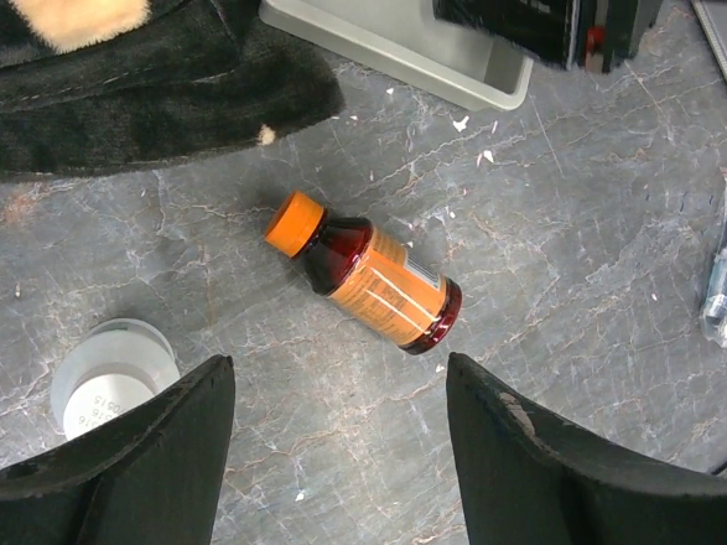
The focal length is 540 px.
Input: Along the gripper's forward direction, how far do the fingertips have left to the orange-capped bottle located at (364,271)?
Output: ~3.4 inches
Input: is it lined up with the orange-capped bottle located at (364,271) within 1.3 inches or not
(Y/N)
Output: N
Input: hey which is nearer the gripper tips, the orange cap located at (299,217) or the white round container located at (115,370)?
Output: The white round container
